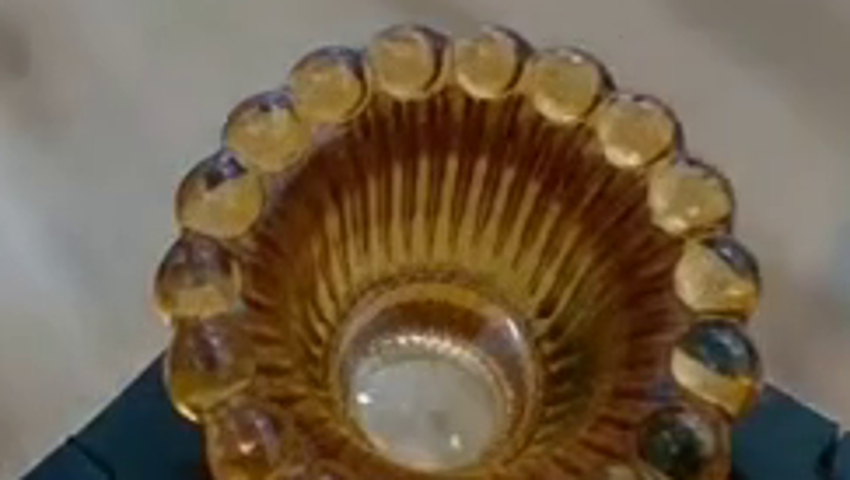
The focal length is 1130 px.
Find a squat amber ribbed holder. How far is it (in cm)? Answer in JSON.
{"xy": [459, 275], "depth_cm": 9.1}
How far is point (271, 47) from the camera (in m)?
0.337
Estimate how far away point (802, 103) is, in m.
0.291
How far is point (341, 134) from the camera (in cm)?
8.1
